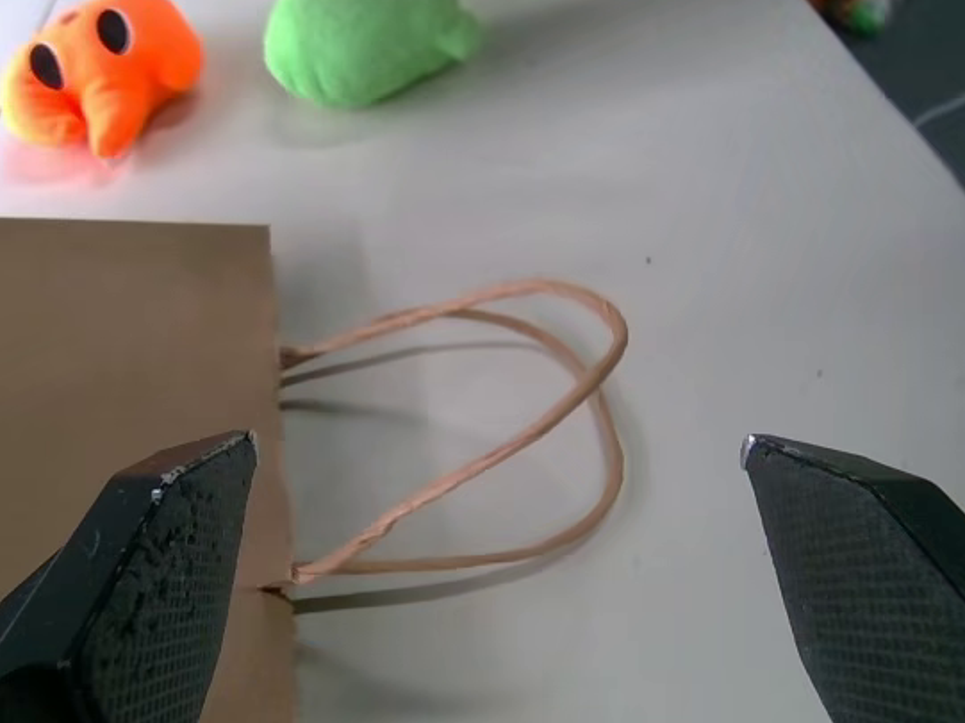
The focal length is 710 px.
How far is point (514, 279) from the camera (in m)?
0.231
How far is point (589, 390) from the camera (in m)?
0.200
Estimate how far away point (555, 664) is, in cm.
16.3
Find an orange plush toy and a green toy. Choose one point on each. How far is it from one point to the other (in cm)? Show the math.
Orange plush toy: at (93, 77), depth: about 30.6 cm
Green toy: at (346, 45), depth: about 27.9 cm
Gap in the image plane: about 11.4 cm
Depth gap = 30.6 - 27.9 = 2.7 cm
Straight-line distance = sqrt(gap in the image plane^2 + depth gap^2) = sqrt(11.4^2 + 2.7^2) = 11.7 cm
